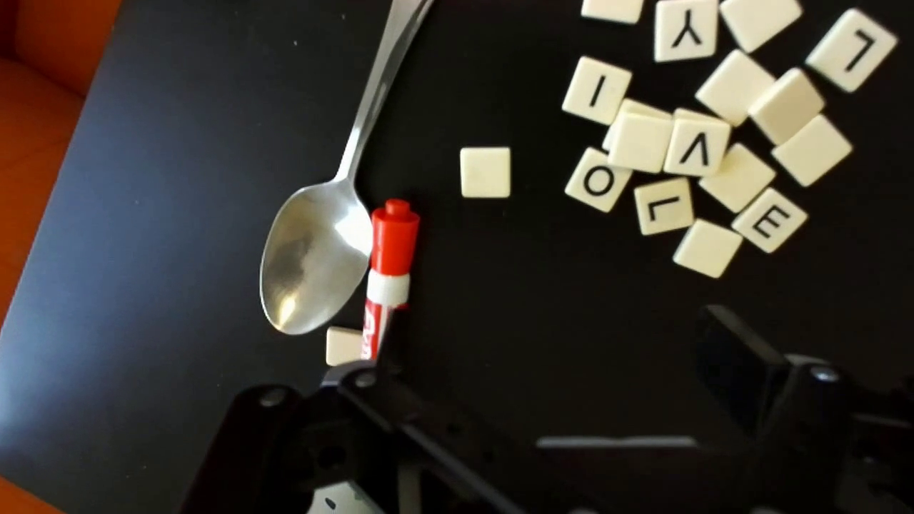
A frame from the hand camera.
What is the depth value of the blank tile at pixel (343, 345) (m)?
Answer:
0.235 m
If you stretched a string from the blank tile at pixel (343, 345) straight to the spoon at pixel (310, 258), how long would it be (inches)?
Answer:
1.8 in
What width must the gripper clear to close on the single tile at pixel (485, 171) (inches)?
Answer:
0.7 in
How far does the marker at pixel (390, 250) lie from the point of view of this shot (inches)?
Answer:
7.9 in
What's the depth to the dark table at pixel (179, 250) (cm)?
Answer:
23.1 cm
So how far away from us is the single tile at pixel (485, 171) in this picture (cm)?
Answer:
19.8 cm
